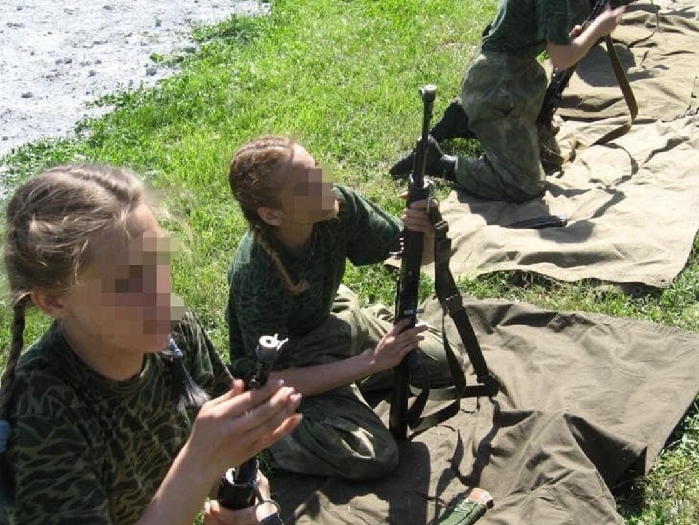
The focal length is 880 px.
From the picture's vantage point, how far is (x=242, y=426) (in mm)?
2071

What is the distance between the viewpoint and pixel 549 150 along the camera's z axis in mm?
6757

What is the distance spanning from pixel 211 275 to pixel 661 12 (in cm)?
618

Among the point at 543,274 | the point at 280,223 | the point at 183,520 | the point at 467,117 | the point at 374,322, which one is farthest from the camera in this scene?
the point at 467,117

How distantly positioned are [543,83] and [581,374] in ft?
9.45

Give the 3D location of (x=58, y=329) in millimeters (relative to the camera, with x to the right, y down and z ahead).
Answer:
(-747, 173, 2311)

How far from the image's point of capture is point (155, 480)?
8.67 ft

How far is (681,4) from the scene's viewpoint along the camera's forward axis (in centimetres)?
954

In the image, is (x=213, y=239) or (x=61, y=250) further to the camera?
(x=213, y=239)

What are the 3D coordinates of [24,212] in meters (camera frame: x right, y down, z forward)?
(-0.81, -0.12, 2.25)

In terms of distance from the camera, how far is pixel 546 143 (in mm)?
6771

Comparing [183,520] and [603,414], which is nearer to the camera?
[183,520]

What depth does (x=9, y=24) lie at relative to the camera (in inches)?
415

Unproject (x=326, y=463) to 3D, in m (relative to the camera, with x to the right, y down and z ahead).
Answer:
(-0.10, 0.86, 3.78)

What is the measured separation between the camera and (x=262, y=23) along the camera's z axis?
1013 cm

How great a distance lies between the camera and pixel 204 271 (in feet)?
18.3

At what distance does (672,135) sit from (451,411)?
12.6ft

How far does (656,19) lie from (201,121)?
4.81 m

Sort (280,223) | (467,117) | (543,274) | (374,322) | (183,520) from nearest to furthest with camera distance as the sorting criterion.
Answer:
1. (183,520)
2. (280,223)
3. (374,322)
4. (543,274)
5. (467,117)

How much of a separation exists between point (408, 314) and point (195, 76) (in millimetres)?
5539

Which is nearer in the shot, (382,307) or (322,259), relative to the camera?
(322,259)

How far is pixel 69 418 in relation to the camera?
87.1 inches

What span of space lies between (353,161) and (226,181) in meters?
0.99
